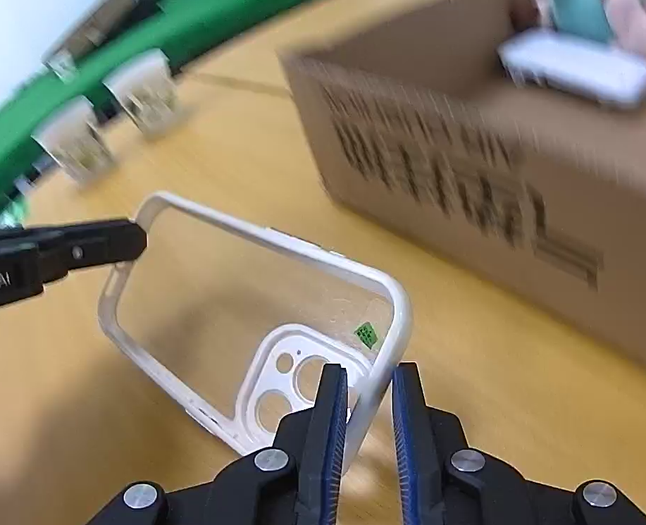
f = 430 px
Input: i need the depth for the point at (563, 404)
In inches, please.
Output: approx. 5.4 in
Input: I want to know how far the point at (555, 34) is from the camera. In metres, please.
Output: approx. 0.272 m
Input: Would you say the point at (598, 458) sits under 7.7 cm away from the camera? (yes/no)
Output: no
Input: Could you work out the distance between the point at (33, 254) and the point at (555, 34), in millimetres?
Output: approx. 366 mm
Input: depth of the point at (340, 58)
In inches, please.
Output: approx. 8.2 in
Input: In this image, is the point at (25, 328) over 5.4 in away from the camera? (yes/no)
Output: yes
